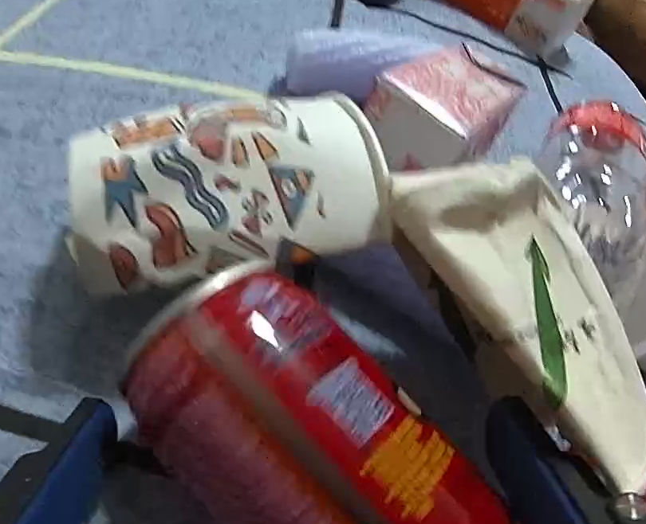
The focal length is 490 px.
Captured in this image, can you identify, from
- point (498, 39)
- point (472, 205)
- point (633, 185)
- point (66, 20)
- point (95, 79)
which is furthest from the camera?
point (498, 39)

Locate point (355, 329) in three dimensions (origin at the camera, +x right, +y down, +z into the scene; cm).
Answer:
(1.0, 2.1, 15.1)

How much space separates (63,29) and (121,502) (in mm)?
221

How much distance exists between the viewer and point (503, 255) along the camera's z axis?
9.9 cm

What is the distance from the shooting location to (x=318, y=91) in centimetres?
20.5

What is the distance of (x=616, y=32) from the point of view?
59.9cm

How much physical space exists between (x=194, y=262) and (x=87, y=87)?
0.13 m

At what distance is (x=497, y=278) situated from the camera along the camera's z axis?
0.313ft

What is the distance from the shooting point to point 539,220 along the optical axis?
103 mm

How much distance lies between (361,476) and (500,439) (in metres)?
0.04

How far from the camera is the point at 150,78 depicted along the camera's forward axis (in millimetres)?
196

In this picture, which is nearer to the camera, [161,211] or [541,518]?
[541,518]

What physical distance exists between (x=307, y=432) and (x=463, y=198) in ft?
0.19

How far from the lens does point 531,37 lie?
0.34 m

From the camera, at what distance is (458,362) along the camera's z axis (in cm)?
15.4

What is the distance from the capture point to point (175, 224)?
105 mm

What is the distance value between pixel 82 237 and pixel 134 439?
0.05m

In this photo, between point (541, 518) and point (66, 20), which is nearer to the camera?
point (541, 518)

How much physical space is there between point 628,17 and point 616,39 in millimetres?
42

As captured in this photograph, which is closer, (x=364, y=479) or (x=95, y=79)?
(x=364, y=479)

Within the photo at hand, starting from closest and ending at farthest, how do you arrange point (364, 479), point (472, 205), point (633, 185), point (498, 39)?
point (364, 479), point (472, 205), point (633, 185), point (498, 39)

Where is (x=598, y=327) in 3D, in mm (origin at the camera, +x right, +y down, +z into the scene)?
(61, 14, 95)

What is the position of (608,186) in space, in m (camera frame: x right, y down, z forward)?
(0.107, -0.028, 0.161)
